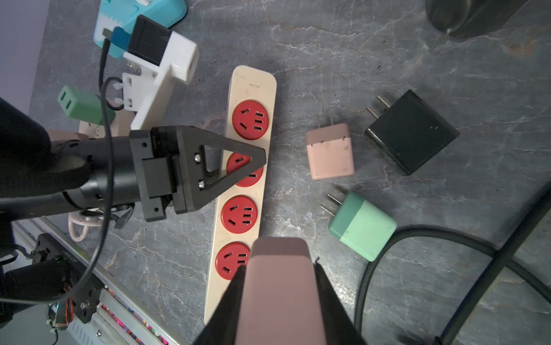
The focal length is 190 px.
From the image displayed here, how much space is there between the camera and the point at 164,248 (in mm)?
280

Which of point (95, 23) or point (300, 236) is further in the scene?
point (95, 23)

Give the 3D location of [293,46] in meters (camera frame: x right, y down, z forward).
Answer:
(0.020, -0.133, 0.225)

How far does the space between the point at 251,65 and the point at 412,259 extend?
26.2 cm

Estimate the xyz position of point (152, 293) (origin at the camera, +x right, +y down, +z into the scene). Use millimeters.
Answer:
(-183, 172, 284)

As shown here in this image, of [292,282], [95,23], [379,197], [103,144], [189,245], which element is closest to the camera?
[292,282]

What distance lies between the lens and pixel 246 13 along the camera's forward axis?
0.25 metres

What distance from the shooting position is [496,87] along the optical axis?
0.17m

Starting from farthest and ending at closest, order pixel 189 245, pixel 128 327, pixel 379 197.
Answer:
pixel 128 327 > pixel 189 245 > pixel 379 197

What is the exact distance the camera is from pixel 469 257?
167 millimetres

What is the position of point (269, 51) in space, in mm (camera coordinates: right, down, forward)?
(-8, -133, 234)

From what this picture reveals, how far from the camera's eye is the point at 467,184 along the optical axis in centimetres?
16.9

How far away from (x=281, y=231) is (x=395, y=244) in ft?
0.37

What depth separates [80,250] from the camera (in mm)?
354

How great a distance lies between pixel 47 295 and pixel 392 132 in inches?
21.24

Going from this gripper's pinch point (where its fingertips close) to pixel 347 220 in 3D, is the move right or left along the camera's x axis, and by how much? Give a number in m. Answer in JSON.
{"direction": "right", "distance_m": 0.063}

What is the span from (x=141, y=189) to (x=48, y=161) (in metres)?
0.06

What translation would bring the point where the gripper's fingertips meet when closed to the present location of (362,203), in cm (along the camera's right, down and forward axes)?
(7.6, -2.2, 7.5)

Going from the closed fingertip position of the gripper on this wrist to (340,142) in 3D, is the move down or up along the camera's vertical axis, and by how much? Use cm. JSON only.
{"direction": "up", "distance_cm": 7.3}

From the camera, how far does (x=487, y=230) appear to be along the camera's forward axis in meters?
0.16

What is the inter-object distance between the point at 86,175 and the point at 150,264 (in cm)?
20.0

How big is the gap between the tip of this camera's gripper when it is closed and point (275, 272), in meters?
0.02

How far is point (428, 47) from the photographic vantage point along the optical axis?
7.15 inches

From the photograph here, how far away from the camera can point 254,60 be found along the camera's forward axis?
0.790ft

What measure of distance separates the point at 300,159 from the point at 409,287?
153mm

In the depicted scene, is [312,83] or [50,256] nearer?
[312,83]
